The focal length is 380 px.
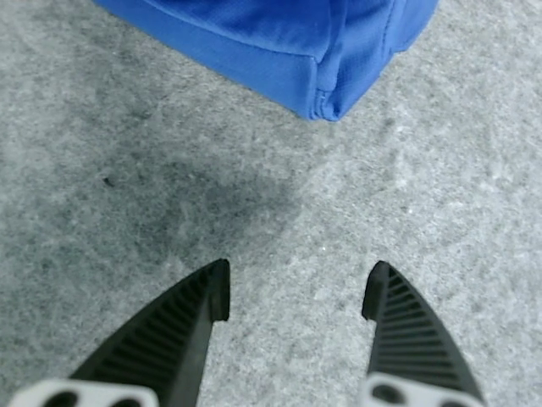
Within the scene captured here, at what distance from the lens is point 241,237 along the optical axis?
175 millimetres

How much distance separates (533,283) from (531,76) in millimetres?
129

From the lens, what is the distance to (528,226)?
209 millimetres

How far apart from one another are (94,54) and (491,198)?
21.4 centimetres

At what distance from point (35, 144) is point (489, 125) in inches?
9.19

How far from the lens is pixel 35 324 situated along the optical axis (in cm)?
14.9

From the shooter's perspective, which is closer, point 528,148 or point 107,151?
point 107,151

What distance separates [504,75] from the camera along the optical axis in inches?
9.24

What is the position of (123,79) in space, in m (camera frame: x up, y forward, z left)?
(0.056, 0.180, 0.066)

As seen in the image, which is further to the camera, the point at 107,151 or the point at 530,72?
the point at 530,72

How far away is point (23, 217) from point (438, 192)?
0.638ft

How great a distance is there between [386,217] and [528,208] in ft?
0.285

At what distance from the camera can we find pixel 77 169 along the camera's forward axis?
6.49 inches

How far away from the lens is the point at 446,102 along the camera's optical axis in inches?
8.65

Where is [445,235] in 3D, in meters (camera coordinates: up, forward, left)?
(-0.018, 0.197, -0.091)

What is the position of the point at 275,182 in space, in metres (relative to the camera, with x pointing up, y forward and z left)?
(0.008, 0.185, -0.005)

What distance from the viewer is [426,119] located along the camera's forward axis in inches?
8.41

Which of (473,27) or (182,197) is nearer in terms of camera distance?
(182,197)

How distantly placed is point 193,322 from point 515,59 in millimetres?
253

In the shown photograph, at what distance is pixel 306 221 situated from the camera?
0.183m

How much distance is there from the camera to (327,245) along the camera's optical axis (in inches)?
7.19
